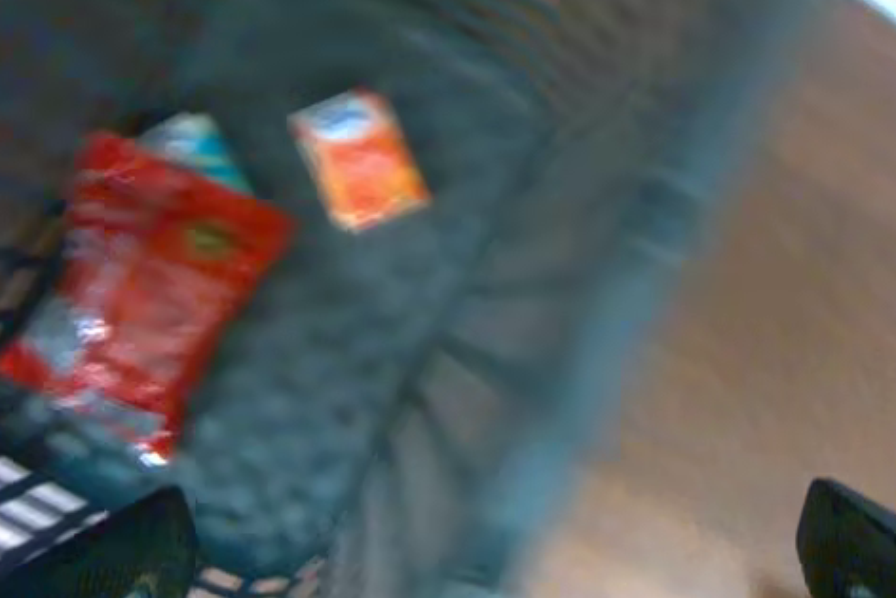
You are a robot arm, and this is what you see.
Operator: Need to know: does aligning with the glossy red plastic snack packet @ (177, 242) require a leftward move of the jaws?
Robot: yes
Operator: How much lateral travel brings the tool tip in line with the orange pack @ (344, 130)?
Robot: 96 mm to the left
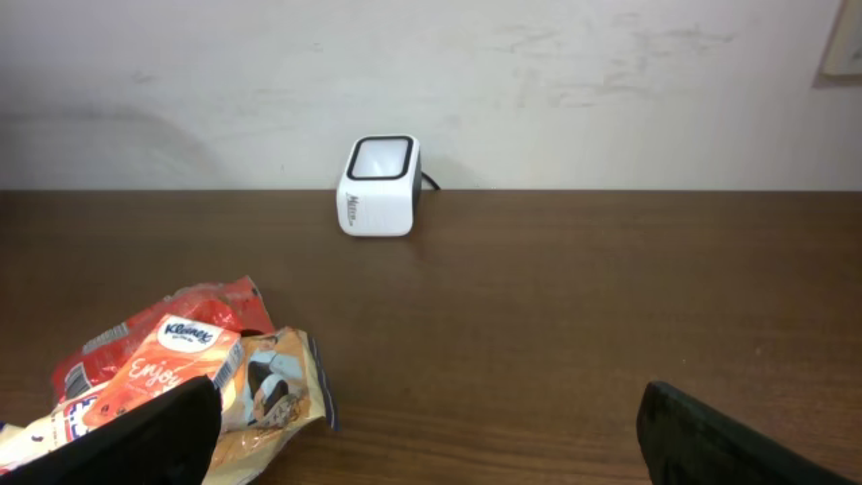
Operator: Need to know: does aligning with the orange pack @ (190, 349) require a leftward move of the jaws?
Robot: yes
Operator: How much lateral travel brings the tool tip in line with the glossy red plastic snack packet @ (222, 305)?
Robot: 159 mm to the left
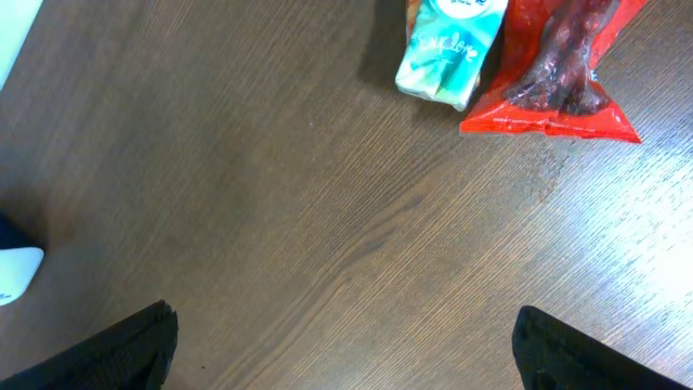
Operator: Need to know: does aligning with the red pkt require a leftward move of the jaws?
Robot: no
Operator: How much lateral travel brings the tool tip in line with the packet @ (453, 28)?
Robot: 72 mm to the right
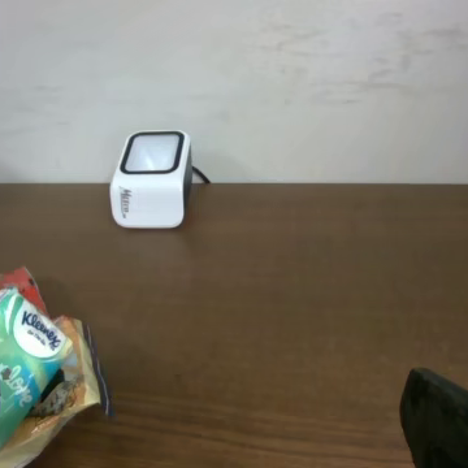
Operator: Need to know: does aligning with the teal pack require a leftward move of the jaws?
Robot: yes
